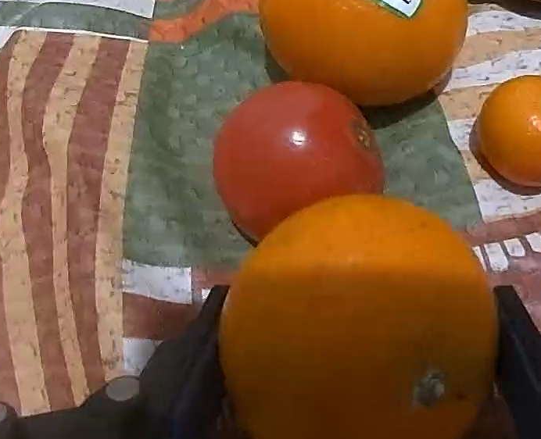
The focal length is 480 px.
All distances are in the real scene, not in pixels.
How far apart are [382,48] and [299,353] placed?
0.275 ft

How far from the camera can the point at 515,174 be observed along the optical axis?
0.406 ft

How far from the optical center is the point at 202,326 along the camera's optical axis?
100 millimetres

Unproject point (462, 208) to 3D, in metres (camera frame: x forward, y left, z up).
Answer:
(0.134, -0.056, 0.003)

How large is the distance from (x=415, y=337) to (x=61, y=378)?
105 millimetres

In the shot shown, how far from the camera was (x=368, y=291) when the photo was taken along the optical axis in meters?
0.082

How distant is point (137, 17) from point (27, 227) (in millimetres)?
98

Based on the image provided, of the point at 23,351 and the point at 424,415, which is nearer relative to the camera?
the point at 424,415

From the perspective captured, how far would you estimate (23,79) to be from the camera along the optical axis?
6.21 inches

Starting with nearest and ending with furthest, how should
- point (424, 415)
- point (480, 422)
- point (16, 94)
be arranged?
point (424, 415)
point (480, 422)
point (16, 94)

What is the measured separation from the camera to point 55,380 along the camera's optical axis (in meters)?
0.129

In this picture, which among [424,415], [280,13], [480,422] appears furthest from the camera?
[280,13]

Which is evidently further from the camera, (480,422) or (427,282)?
(480,422)

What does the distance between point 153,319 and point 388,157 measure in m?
0.085

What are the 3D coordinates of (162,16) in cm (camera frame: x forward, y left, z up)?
(18.5, 4.8, 8.2)

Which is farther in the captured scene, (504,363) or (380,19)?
(380,19)

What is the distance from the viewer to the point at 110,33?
17.7 cm

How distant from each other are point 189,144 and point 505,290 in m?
0.104

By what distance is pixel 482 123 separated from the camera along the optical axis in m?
0.128

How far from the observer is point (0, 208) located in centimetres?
14.6

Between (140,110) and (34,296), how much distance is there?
0.228 feet

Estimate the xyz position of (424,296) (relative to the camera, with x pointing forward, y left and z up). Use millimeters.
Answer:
(82, -27, -14)

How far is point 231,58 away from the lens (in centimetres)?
16.5
